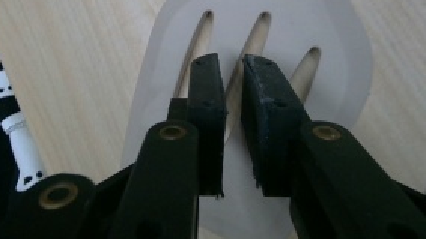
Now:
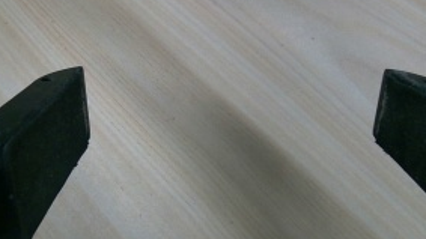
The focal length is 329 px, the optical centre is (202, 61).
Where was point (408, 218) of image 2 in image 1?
out of view
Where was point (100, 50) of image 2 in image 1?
out of view
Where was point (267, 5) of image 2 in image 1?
out of view
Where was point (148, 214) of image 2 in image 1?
out of view
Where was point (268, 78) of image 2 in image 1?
out of view
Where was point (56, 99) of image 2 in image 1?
on the gripper
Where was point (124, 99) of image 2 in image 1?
out of view
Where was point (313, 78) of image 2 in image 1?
out of view
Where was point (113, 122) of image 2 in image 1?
out of view
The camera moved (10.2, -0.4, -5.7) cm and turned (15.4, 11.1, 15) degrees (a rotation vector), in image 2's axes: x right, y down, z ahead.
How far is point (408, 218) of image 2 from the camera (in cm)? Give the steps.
Match in image 1: out of view, so can't triangulate
Depth ≈ 14.0 cm
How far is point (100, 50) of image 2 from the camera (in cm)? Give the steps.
Match in image 1: out of view, so can't triangulate
Depth ≈ 17.7 cm
